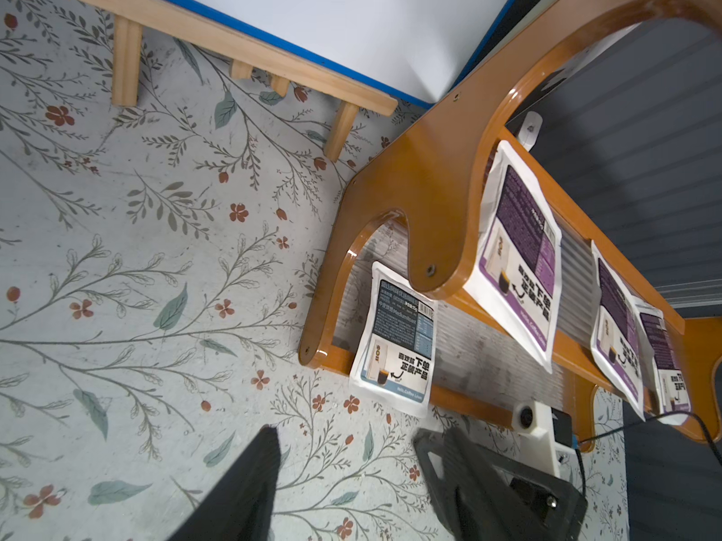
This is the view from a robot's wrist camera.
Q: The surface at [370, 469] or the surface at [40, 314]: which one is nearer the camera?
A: Out of the surface at [370, 469] and the surface at [40, 314], closest to the camera is the surface at [40, 314].
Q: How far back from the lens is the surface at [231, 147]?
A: Looking through the camera, the surface at [231, 147] is about 27.5 cm away.
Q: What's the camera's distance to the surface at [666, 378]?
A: Relative to the camera, the surface at [666, 378] sits at a depth of 31.1 cm.
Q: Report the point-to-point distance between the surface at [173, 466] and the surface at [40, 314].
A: The distance separating the surface at [173, 466] and the surface at [40, 314] is roughly 12.5 cm.
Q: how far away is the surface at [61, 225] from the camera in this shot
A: The picture puts the surface at [61, 225] at a depth of 20.0 cm.
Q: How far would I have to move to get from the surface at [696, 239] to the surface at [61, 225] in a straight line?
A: The estimated distance from the surface at [61, 225] to the surface at [696, 239] is 93.4 cm.
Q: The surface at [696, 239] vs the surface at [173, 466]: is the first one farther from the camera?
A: yes
